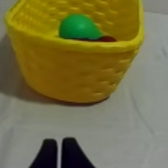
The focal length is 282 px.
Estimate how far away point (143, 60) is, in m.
0.48
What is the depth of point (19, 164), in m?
0.31
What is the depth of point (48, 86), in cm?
37.3
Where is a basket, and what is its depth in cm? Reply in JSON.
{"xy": [77, 46], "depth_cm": 31.2}
